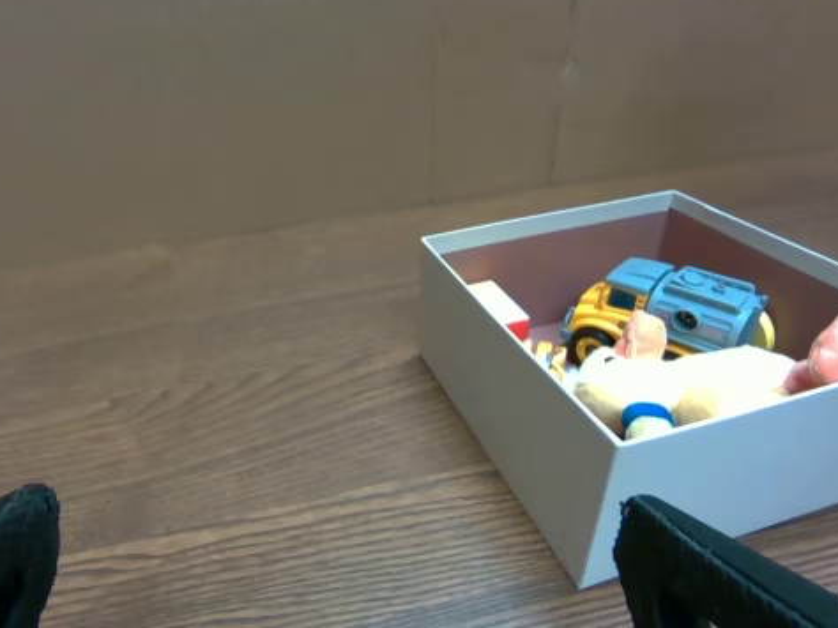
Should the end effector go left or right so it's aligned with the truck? right
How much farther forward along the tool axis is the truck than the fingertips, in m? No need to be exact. 0.22 m
